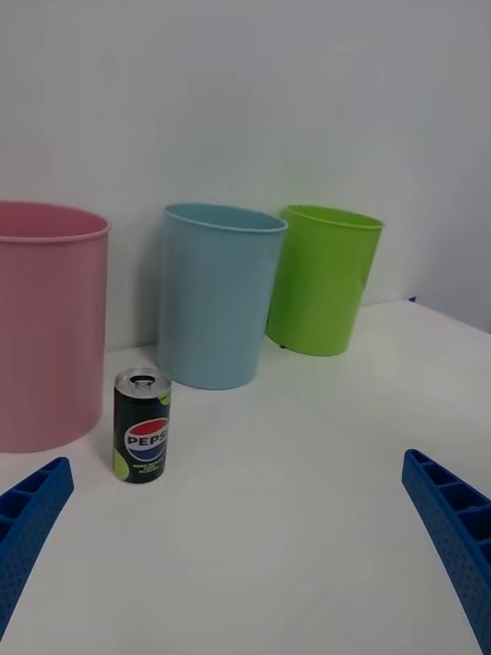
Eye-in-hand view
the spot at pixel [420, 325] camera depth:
36.9 in.
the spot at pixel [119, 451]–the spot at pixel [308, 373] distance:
13.7 in.
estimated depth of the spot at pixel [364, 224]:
30.0 in.
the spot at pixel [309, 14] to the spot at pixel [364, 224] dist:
12.5 in.
